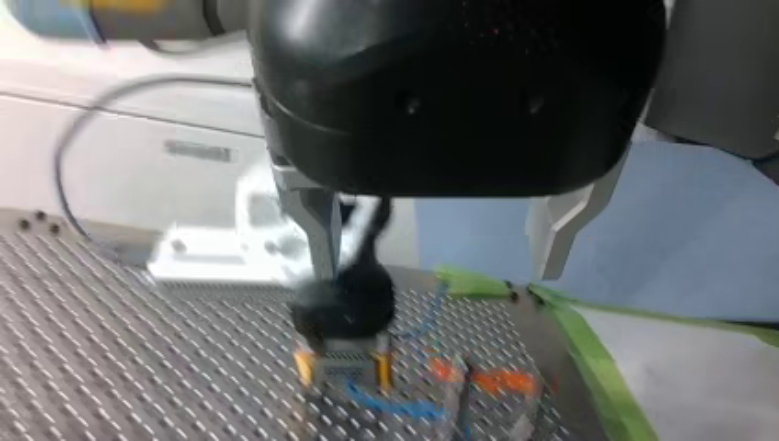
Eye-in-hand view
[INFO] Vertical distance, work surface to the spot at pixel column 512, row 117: 25 cm
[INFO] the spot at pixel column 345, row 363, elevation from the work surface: 4 cm
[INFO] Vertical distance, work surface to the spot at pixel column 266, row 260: 15 cm
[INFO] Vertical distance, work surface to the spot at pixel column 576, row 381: 0 cm
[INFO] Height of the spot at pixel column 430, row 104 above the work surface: 25 cm
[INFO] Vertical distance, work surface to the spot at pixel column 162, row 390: 0 cm
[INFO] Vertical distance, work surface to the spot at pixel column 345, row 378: 3 cm
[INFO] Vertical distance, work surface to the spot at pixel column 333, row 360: 4 cm
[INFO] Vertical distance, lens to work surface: 26 cm
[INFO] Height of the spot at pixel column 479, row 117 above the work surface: 25 cm
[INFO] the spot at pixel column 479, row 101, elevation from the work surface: 25 cm
